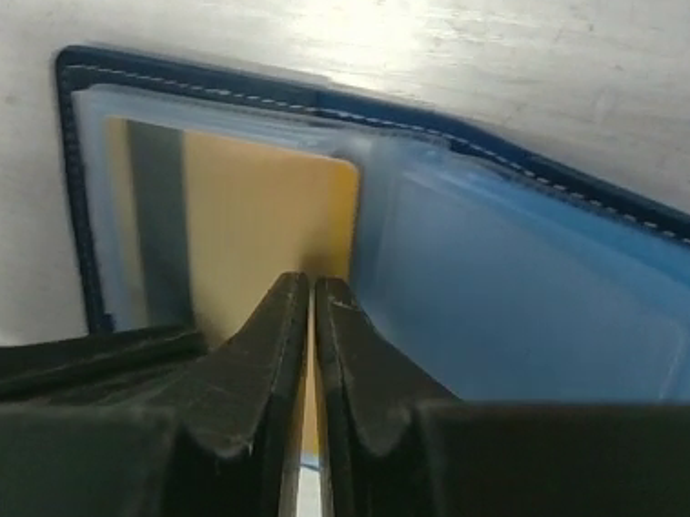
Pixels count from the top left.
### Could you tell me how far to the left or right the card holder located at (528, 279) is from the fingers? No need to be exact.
4 centimeters to the right

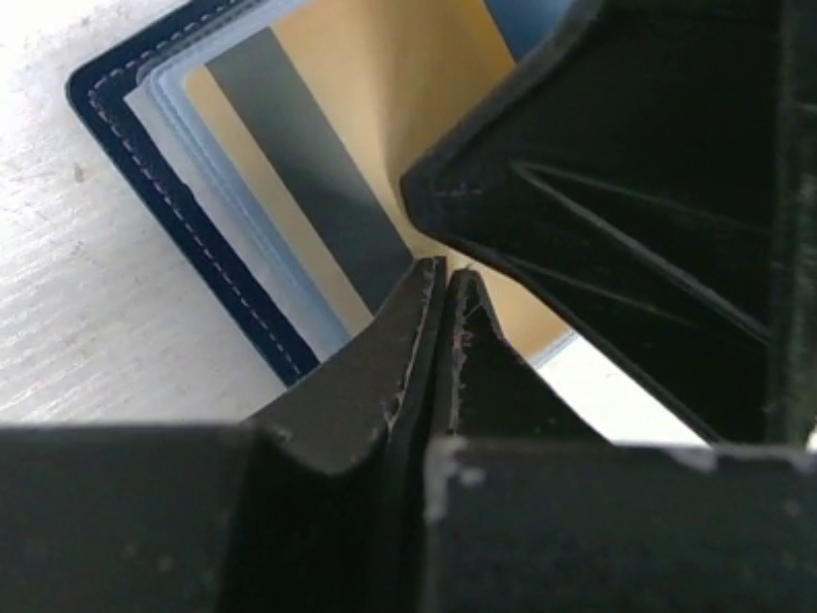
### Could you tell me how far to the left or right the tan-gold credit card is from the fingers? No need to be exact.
2 centimeters to the left

